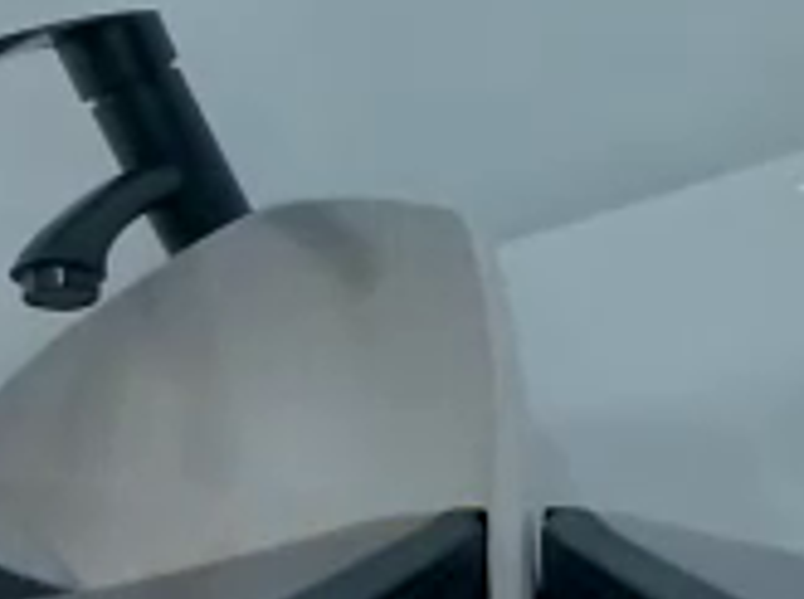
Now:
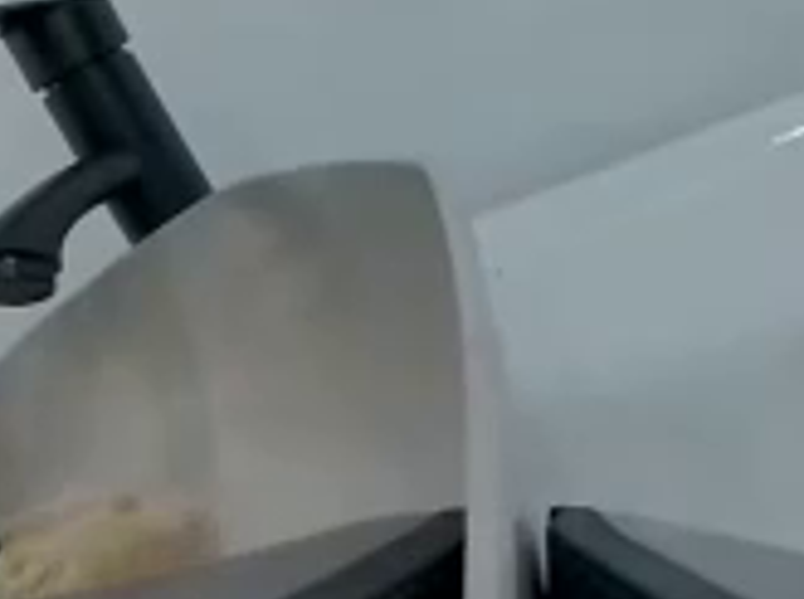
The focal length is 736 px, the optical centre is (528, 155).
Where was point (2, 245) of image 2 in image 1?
[50, 255]
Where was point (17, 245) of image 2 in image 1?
[64, 256]
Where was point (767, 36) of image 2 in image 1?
[793, 86]
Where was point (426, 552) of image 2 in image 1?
on the gripper
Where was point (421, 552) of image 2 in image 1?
on the gripper
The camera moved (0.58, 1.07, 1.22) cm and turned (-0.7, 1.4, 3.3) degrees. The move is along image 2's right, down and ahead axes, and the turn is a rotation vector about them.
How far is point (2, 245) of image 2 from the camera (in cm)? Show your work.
Same point in image 1: (50, 255)
Lens distortion: too large to triangulate
Depth ≈ 18.7 cm
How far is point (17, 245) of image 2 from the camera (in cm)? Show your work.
Same point in image 1: (64, 256)
Lens distortion: too large to triangulate
Depth ≈ 19.0 cm
